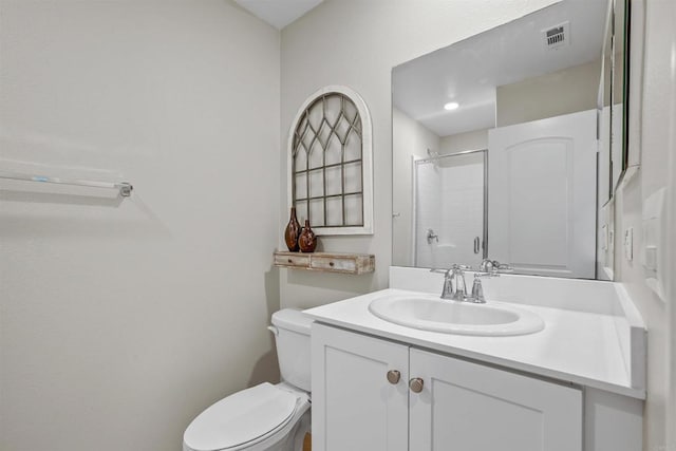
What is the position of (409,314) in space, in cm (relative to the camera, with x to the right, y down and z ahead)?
(27, 34, 119)

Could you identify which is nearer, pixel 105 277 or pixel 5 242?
pixel 5 242

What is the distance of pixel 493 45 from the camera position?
1188mm

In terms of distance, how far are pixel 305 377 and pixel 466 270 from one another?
85 centimetres

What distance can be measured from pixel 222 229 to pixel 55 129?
744 millimetres

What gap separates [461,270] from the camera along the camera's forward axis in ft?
3.89

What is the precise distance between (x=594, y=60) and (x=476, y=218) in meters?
0.62

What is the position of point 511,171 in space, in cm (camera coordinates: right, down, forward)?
(63, -20, 114)

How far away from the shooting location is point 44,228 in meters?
1.09

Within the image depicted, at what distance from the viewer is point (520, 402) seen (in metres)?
0.65

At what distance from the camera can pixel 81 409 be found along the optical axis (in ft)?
3.80

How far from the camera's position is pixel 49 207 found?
1101mm

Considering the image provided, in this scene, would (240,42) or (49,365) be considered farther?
(240,42)

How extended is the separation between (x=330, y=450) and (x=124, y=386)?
887 millimetres

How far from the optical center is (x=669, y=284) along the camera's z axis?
0.32 meters

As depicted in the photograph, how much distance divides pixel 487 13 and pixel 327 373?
1.42 meters

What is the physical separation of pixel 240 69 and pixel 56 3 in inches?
30.0

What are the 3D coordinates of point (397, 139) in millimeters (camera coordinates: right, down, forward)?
(275, -394, 1443)

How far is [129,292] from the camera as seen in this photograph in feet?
4.23

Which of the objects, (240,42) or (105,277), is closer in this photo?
(105,277)

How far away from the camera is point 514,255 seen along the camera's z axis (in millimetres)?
1144

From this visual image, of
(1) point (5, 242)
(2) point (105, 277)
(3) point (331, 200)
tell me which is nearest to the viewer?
(1) point (5, 242)

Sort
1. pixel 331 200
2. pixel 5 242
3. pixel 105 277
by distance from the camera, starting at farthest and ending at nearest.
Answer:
pixel 331 200 > pixel 105 277 > pixel 5 242
